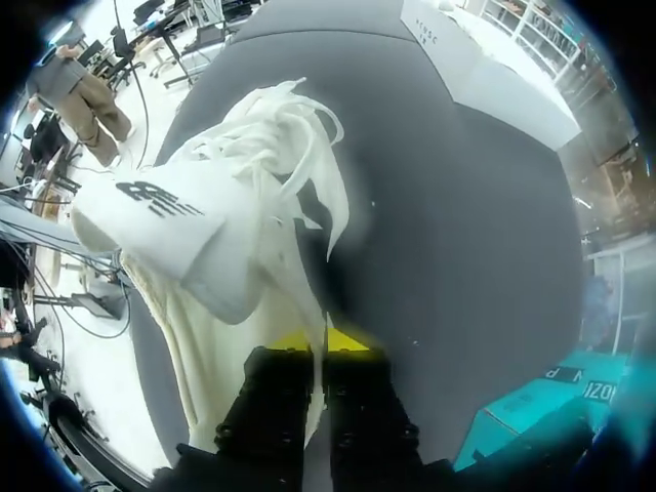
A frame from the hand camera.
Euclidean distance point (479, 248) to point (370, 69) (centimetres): 26.8
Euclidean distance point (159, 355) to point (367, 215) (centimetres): 25.9
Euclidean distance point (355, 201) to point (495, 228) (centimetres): 15.9
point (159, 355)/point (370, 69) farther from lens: point (370, 69)
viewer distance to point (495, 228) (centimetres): 17.6
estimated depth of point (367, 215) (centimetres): 18.1
